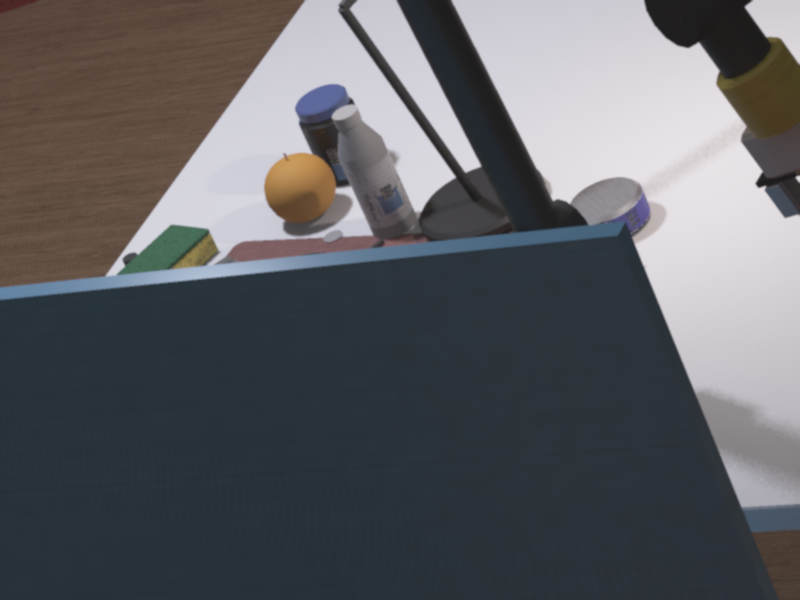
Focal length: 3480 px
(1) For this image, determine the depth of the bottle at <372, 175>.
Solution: 12.5 ft
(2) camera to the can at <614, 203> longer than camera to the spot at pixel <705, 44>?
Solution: yes
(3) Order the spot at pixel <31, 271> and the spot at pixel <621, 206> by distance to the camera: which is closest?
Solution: the spot at pixel <621, 206>
